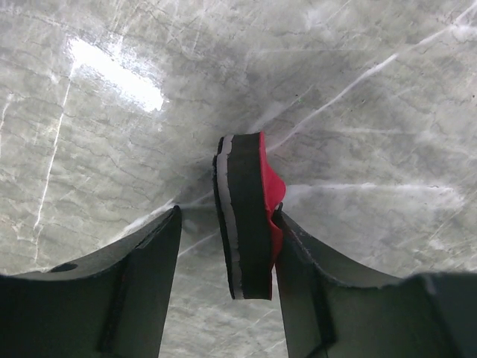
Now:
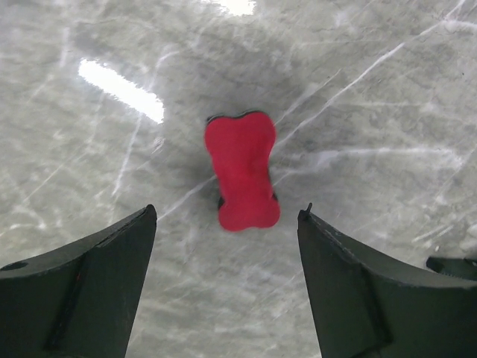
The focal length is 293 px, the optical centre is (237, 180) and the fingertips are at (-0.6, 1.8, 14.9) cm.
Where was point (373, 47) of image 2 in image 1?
[355, 58]
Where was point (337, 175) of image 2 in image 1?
[309, 213]
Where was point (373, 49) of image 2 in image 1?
[356, 61]
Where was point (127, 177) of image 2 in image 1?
[50, 208]
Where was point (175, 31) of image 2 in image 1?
[90, 30]
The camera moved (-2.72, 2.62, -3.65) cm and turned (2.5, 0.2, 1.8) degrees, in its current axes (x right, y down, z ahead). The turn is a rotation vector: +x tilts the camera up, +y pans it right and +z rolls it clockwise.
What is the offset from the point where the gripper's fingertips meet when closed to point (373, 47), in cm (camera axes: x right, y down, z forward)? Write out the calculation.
Match in image 1: (355, 58)
Lens distortion: small
Without the rotation = (355, 58) rotated by (-2.5, -0.2, -1.8) degrees = (348, 69)
Parallax in x = 348 − 373 = -25 px
Pixels from centre = 348 − 237 = 111 px
Depth = (focal length × move right − pixels from centre × move ahead) / parallax = (293 × (-2.72) − 111 × (-3.65)) / (-25) = (-796.96 − (-405.15)) / (-25) = -391.81 / (-25) = 15.7 cm
Right of the camera ≈ 7.4 cm
Down from the camera ≈ -7.3 cm
Offset = (right, down, depth) − fingertips = (7.4, -7.3, 15.7) − (-0.6, 1.8, 14.9) = (8.0, -9.1, 0.8) cm
Would the fingertips close on that exact spot? no
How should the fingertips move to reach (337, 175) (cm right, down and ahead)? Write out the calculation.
Match in image 1: (309, 213)
Lens distortion: small
Without the rotation = (309, 213) rotated by (-2.5, -0.2, -1.8) degrees = (310, 224)
Parallax in y = 224 − 175 = 49 px
Pixels from centre = 224 − 180 = 44 px
Depth = (focal length × move down − pixels from centre × move ahead) / parallax = (293 × 2.62 − 44 × (-3.65)) / 49 = (767.66 − (-160.6)) / 49 = 928.26 / 49 = 18.9 cm
Right of the camera = (x − centre x) × depth / focal length = (337 − 237) × 18.9 / 293 = 6.5 cm
Down from the camera = (y − centre y) × depth / focal length = (175 − 180) × 18.9 / 293 = -0.3 cm
Offset = (right, down, depth) − fingertips = (6.5, -0.3, 18.9) − (-0.6, 1.8, 14.9) = (7.1, -2.1, 4.0) cm
Would the fingertips close on that exact spot? no
